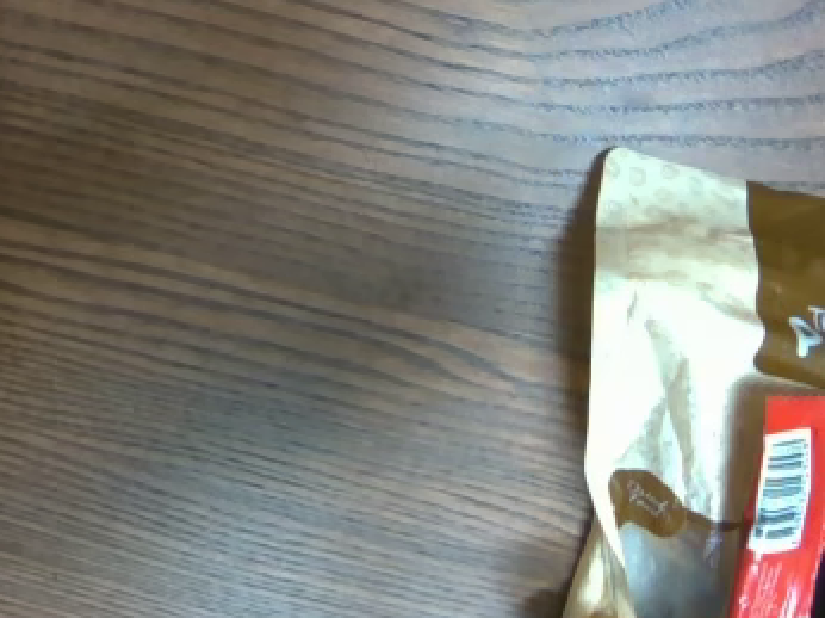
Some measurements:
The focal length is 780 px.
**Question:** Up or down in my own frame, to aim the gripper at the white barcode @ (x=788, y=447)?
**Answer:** down

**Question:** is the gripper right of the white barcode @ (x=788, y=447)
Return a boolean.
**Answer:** false

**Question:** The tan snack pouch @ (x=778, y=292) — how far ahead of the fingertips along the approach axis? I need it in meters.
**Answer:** 0.123 meters

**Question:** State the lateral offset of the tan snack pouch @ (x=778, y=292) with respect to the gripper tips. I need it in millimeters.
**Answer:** 116 millimeters right

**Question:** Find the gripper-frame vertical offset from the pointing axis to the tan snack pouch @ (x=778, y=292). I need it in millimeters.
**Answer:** 22 millimeters down

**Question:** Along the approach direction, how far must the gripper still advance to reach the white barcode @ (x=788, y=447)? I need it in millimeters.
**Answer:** 91 millimeters

